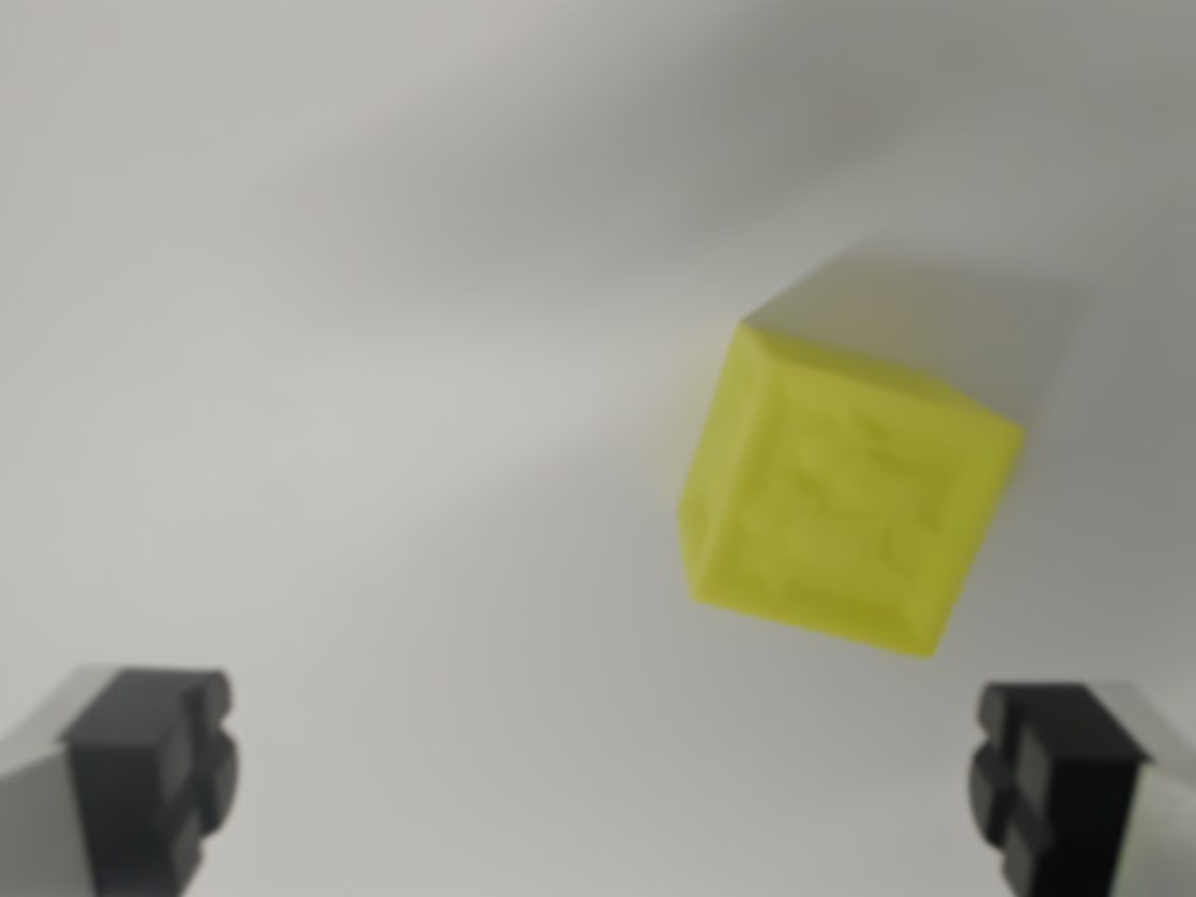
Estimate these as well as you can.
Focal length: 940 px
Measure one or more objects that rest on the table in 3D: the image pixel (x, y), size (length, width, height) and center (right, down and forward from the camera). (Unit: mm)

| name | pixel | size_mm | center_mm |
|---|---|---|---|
| yellow cube | [830, 490] | [57, 56, 54] | [53, 5, 221] |

